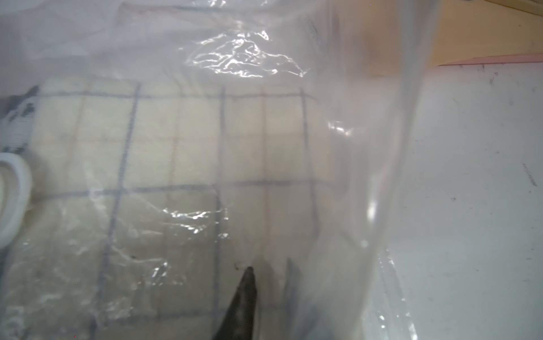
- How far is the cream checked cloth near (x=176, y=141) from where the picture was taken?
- 137 mm.
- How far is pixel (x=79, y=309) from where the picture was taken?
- 103 mm.
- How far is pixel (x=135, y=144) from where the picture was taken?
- 133 mm.
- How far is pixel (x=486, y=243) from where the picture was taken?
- 155 mm.
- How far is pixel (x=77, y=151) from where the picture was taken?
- 124 mm.
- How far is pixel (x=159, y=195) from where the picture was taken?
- 124 mm.
